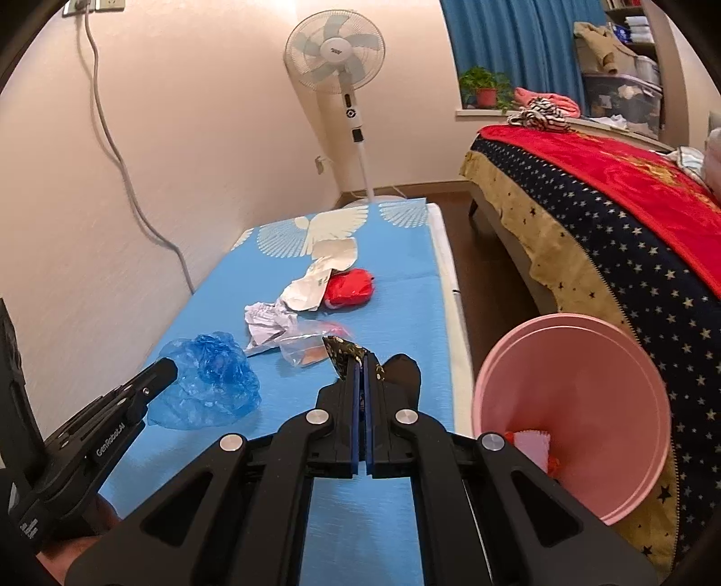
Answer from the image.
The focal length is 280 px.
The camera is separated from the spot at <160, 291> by 40.6 centimetres.
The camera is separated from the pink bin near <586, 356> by 26.4 centimetres.
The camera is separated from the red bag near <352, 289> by 35.6 centimetres.
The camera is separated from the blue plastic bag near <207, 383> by 19.3 centimetres.
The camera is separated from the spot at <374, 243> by 47.9 centimetres.
